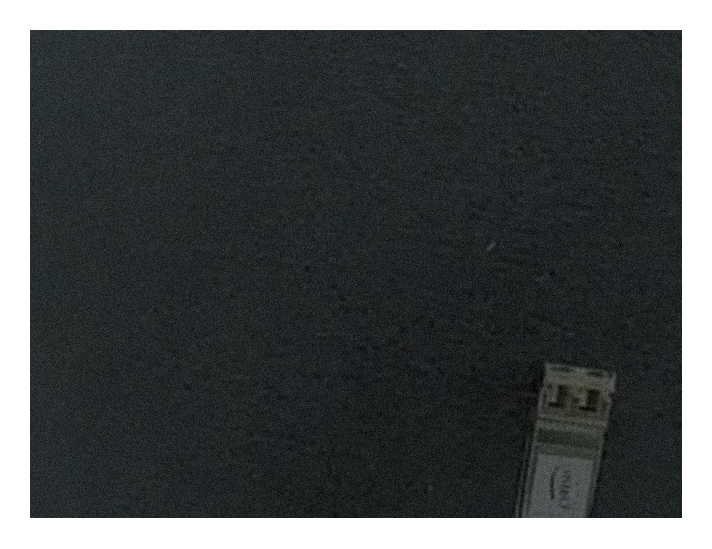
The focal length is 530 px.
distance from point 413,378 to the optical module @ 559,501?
1.5 inches
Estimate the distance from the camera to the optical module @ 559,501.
3.4 inches
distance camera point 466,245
4.2 inches
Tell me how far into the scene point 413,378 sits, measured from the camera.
4.1 inches
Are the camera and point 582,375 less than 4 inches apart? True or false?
true
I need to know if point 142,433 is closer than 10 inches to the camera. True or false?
true
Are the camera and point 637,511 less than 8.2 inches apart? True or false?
true
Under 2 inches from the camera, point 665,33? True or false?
false
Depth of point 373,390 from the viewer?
4.1 inches
